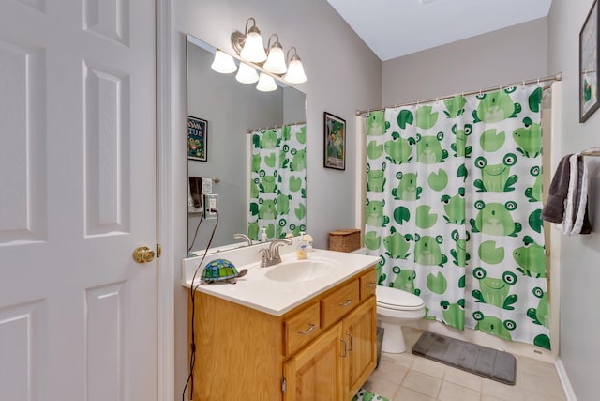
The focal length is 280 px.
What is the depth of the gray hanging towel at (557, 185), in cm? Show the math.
Endpoints: (565, 155), (552, 223)
Actual size ≈ 33.8 cm
Size in the image = √((565 − 552)² + (223 − 155)²) = 69 px
Depth = focal length × actual size / size in the image = 280 × 33.8 / 69 = 137.2 cm
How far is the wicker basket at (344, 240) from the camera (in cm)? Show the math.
Endpoints: (328, 240), (360, 240)
Actual size ≈ 26.0 cm
Size in the image = 360 − 328 = 32 px
Depth = focal length × actual size / size in the image = 280 × 26.0 / 32 = 227.5 cm
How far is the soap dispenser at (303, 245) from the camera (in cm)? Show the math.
Endpoints: (303, 233), (301, 259)
Actual size ≈ 16.5 cm
Size in the image = √((303 − 301)² + (259 − 233)²) = 26 px
Depth = focal length × actual size / size in the image = 280 × 16.5 / 26 = 177.7 cm
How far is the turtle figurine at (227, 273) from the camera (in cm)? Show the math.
Endpoints: (202, 272), (248, 270)
Actual size ≈ 20.5 cm
Size in the image = √((248 − 202)² + (272 − 270)²) = 46 px
Depth = focal length × actual size / size in the image = 280 × 20.5 / 46 = 124.8 cm
